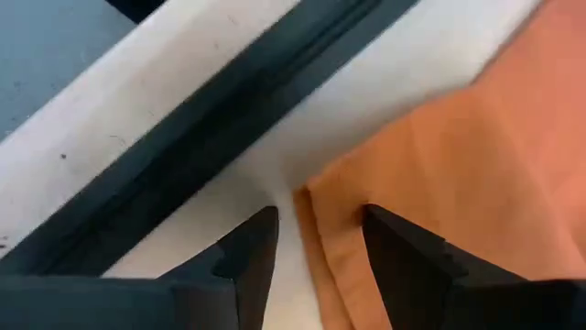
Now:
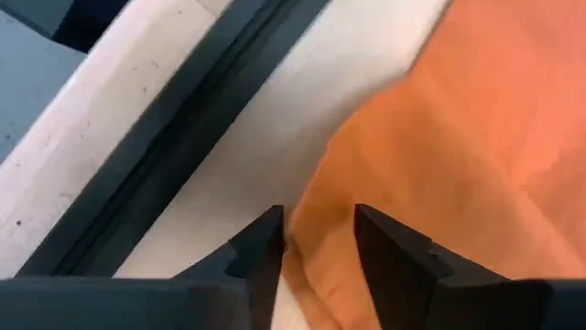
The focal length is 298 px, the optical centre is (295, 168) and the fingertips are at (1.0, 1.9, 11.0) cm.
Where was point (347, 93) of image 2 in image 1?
[403, 97]
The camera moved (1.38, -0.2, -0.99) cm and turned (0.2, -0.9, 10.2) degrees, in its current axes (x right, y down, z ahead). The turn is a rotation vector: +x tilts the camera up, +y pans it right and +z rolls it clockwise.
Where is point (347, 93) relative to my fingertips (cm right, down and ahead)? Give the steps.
Same point in image 1: (403, 97)
Lens distortion: small
Corrected for the turn = (403, 97) rotated by (-0.2, 0.9, -10.2) degrees = (394, 79)
Disparity in x = 394 - 347 = 47 px
Pixels from centre = 394 - 295 = 99 px
Depth = (focal length × move right - pixels from centre × move ahead) / disparity = (298 × 1.38 - 99 × (-0.99)) / 47 = (411.24 - (-98.01)) / 47 = 509.25 / 47 = 10.8 cm
Right of the camera = (x - centre x) × depth / focal length = (347 - 295) × 10.8 / 298 = 1.9 cm
Down from the camera = (y - centre y) × depth / focal length = (93 - 168) × 10.8 / 298 = -2.7 cm
Offset = (right, down, depth) - fingertips = (1.9, -2.7, 10.8) - (1.0, 1.9, 11.0) = (0.9, -4.6, -0.2) cm
Would the fingertips close on that exact spot? no
